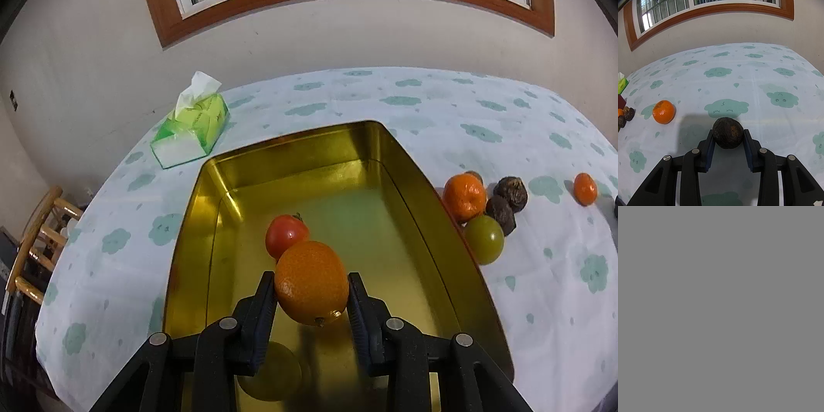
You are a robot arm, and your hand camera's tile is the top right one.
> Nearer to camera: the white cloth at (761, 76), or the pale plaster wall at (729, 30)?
the white cloth
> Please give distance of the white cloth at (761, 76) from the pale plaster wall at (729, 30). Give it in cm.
55.9 centimetres
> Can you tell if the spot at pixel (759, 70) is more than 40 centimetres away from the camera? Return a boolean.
false
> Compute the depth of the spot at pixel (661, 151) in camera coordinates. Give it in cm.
11.8 centimetres
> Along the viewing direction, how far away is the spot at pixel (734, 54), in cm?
32.3 centimetres
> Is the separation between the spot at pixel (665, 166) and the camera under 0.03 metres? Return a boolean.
false
